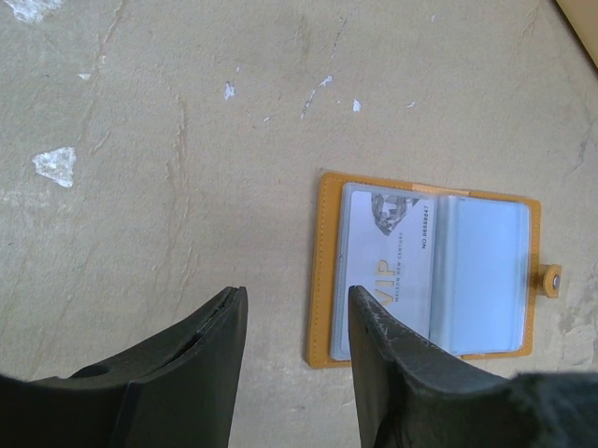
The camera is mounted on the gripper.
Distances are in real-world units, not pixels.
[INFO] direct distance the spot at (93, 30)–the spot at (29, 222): 9.0 cm.
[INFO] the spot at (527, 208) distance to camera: 25.2 cm.
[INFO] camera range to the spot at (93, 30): 18.4 cm.
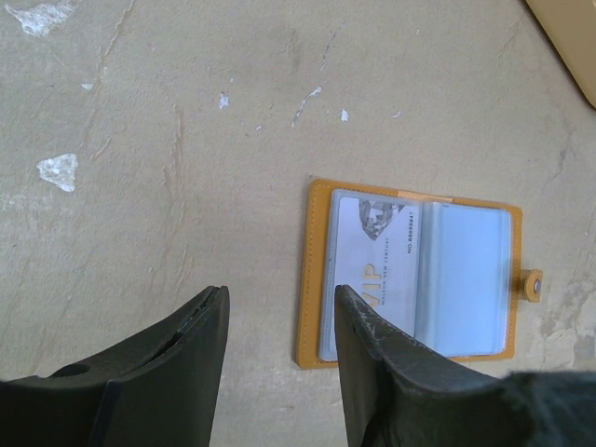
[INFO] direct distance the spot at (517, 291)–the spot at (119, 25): 28.4 cm.
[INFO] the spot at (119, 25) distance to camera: 19.3 cm.
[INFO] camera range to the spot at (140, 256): 19.3 cm.
